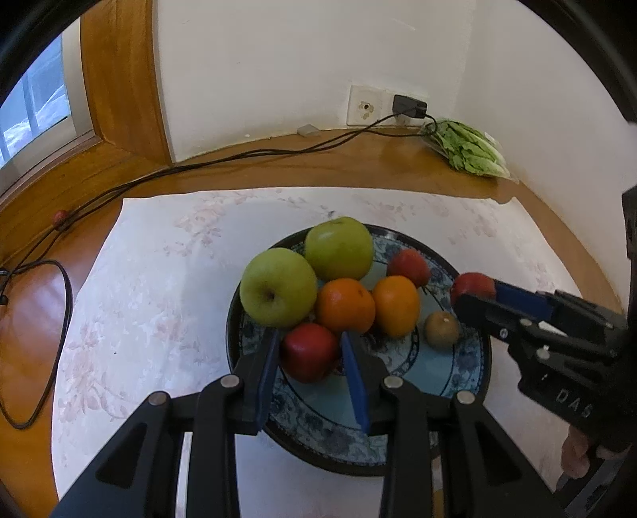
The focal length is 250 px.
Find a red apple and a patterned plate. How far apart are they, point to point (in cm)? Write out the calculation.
Red apple: at (309, 351), depth: about 11.1 cm
Patterned plate: at (470, 371), depth: about 12.7 cm
Offset in the image plane: about 11.0 cm
Depth offset = 12.7 - 11.1 = 1.6 cm
Total distance = sqrt(offset in the image plane^2 + depth offset^2) = sqrt(11.0^2 + 1.6^2) = 11.1 cm
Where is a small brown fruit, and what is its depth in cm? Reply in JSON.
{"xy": [442, 329], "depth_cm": 13.4}
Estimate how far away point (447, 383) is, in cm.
12.7
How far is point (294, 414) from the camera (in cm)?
11.2
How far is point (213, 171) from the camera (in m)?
0.289
